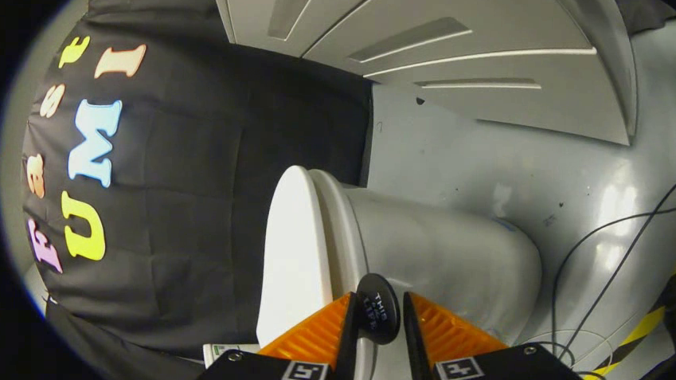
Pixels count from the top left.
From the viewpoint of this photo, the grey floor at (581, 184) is 28.7 cm away.
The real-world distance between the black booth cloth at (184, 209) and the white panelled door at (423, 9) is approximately 98.7 cm.
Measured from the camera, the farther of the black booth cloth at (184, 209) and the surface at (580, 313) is the black booth cloth at (184, 209).
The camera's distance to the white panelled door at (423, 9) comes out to 14.0 cm.
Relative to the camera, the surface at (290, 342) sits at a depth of 8.8 cm.
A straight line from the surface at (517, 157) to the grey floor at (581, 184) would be 14.9 cm long.
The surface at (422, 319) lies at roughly 10.0 cm from the camera.
